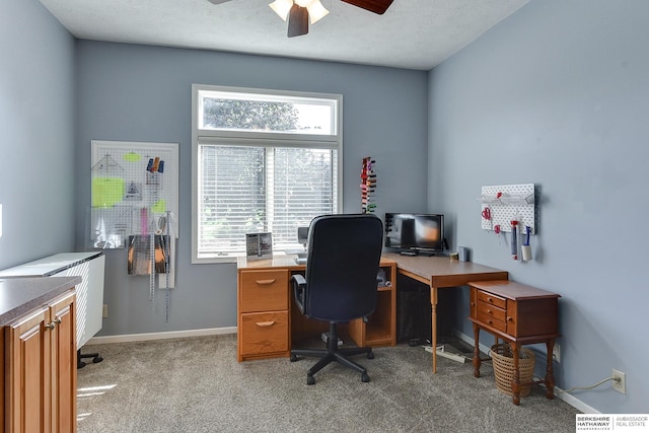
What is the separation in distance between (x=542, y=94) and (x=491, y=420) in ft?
6.83

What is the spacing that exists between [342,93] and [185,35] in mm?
1515

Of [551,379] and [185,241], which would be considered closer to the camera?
[551,379]

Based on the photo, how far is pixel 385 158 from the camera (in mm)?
3730

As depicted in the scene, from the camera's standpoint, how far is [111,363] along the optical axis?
2738 millimetres

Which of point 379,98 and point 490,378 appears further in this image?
point 379,98

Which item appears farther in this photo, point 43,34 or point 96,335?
point 96,335

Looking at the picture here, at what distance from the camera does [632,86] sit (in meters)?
1.83

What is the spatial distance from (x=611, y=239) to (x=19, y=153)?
3.58m

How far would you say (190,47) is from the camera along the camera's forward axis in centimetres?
321

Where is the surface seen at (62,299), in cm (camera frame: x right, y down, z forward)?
(-114, 36, 154)

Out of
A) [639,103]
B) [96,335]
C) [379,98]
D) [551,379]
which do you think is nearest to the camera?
[639,103]

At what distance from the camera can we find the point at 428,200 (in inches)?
151

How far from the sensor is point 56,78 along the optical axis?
8.93ft

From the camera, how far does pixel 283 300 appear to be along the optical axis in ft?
9.30

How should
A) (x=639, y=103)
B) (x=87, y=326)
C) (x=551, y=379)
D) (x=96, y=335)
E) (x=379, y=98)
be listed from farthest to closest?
(x=379, y=98), (x=96, y=335), (x=87, y=326), (x=551, y=379), (x=639, y=103)

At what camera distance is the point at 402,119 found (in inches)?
148

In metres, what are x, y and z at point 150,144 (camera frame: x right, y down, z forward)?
(-1.56, -0.65, 3.18)

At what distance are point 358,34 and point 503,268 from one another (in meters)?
2.23

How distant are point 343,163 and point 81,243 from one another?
2493mm

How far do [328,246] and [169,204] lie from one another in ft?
5.68

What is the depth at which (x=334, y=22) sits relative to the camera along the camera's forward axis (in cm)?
278

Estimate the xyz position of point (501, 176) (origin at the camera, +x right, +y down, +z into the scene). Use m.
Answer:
(1.37, -0.31, 2.75)
